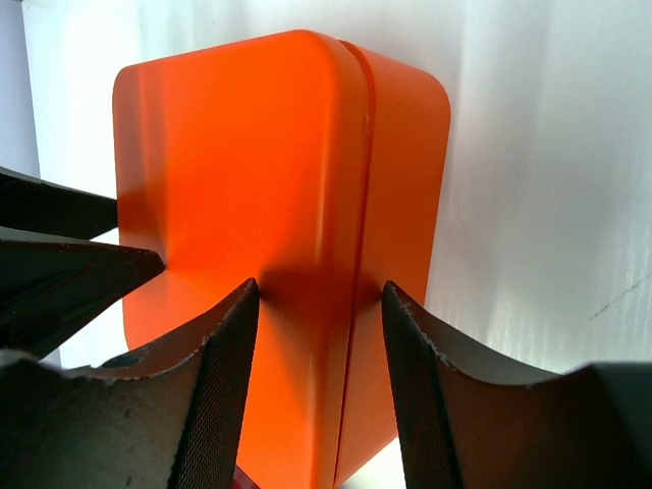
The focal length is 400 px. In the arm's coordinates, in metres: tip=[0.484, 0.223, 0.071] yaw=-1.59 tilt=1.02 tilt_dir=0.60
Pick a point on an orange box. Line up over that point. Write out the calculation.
Orange box: at (279, 158)
Going straight down, the gripper lands at: (320, 292)
Error right in the picture ≈ 0.003 m
Error up in the picture ≈ 0.047 m
Picture right, in the arm's axes = (cos(yaw), sin(yaw)) = (cos(-1.59), sin(-1.59)) = (-0.019, -1.000)
Picture up, in the arm's axes = (-sin(yaw), cos(yaw)) = (1.000, -0.019)
Move = error right × picture right + error up × picture up = 0.003 × (-0.019, -1.000) + 0.047 × (1.000, -0.019) = (0.047, -0.004) m
Target = tip + move = (0.484, 0.223) + (0.047, -0.004) = (0.531, 0.219) m
Distance to move = √(0.047² + (-0.004)²) = 0.047 m
Lined up before the move (within 0.02 m)? 0.047 ≥ 0.02, so no
